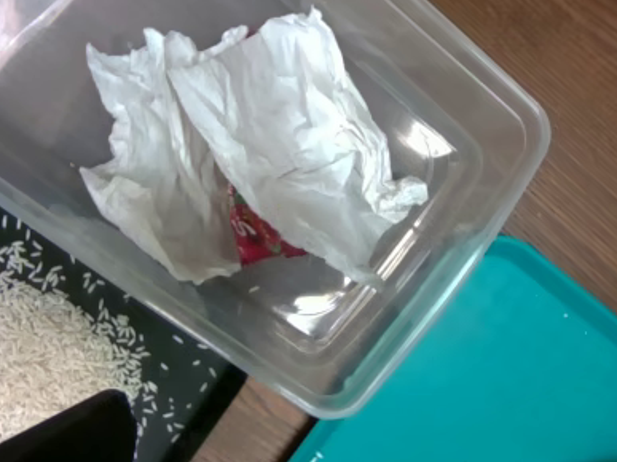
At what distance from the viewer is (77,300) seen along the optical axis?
33.4 cm

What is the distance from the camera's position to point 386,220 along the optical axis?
1.037ft

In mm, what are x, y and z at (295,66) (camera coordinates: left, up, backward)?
(7, 99, -316)

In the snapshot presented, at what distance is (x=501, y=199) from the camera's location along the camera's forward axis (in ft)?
0.796

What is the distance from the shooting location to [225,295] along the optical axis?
32.9cm

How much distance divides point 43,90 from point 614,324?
0.401 metres

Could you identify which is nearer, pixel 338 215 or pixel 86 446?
pixel 86 446

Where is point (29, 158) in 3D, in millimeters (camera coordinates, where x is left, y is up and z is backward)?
(161, 42, -330)

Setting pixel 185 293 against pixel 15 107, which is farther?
pixel 15 107

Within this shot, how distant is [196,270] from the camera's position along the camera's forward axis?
28.6 centimetres

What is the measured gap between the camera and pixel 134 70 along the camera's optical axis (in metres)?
0.322

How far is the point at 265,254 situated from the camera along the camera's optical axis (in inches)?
11.23

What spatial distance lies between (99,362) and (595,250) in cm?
33.9

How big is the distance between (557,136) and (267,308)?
23.4 cm

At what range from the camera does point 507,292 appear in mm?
344

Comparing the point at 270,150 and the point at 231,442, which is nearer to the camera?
the point at 270,150

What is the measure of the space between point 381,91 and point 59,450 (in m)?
0.299

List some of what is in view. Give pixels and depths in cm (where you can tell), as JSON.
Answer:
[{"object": "red food scrap", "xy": [252, 236], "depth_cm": 28.2}, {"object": "teal tray", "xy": [542, 395], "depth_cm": 34.6}, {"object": "crumpled napkin", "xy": [271, 117], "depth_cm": 30.3}, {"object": "clear tub", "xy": [506, 104]}, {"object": "black tray", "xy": [168, 367], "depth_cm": 33.7}]
